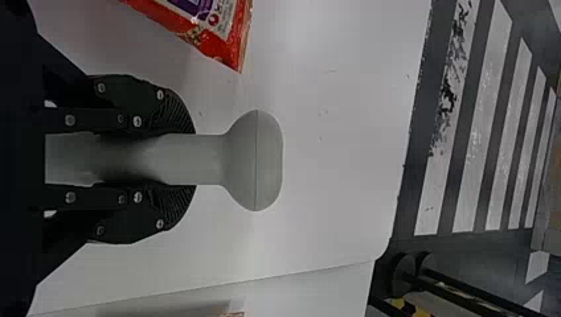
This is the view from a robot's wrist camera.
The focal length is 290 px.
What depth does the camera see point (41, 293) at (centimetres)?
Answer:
21.7 centimetres
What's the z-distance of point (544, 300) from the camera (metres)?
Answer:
6.234 metres
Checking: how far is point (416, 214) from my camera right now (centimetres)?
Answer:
215.1 centimetres
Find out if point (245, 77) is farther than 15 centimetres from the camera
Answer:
Yes
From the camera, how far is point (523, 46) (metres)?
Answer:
3.315 metres
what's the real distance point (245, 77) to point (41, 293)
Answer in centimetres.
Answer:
25.1 centimetres
